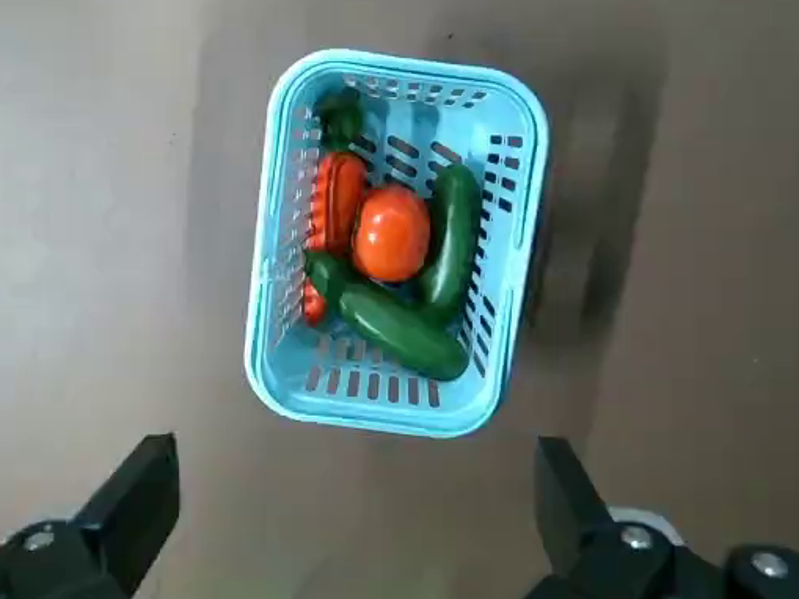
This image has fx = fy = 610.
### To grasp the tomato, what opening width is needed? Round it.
approx. 7 centimetres

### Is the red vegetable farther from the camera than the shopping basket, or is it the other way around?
the red vegetable

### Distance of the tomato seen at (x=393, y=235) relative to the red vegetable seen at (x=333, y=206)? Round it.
approx. 7 centimetres

